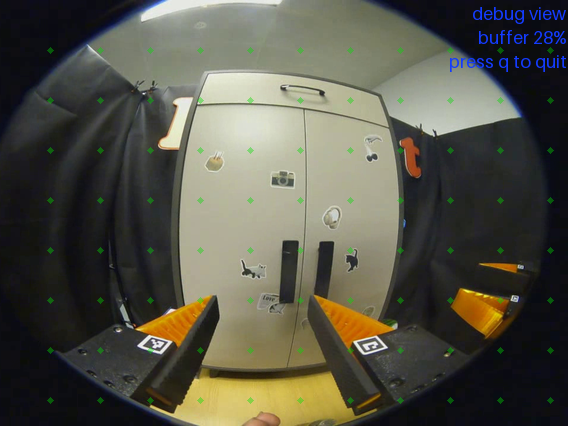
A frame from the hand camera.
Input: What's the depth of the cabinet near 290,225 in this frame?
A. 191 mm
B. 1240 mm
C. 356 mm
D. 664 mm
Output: C
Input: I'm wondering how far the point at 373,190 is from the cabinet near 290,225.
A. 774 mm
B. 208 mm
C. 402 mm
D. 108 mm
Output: B
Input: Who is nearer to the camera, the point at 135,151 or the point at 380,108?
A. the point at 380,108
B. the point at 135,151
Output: A
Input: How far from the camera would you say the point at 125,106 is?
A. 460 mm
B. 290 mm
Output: A
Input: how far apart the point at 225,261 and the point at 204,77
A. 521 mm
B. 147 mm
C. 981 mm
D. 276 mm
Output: A
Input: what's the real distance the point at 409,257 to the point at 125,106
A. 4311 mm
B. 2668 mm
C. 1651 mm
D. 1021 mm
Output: C
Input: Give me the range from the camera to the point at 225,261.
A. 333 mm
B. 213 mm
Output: A
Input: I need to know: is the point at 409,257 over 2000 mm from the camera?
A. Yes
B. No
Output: B
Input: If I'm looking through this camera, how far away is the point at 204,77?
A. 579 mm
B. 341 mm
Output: B
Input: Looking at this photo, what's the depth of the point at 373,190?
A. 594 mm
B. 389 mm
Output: B
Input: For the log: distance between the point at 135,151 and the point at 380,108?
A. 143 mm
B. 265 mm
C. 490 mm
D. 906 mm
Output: D
